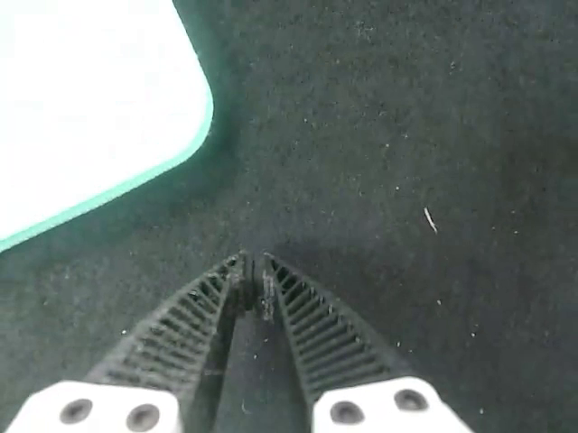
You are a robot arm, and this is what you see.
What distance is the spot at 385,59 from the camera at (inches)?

5.9

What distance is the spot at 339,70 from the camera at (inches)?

5.8

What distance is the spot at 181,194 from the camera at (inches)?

5.6

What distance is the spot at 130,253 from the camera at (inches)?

5.5

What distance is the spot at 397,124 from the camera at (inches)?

5.8

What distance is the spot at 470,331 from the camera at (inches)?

5.6

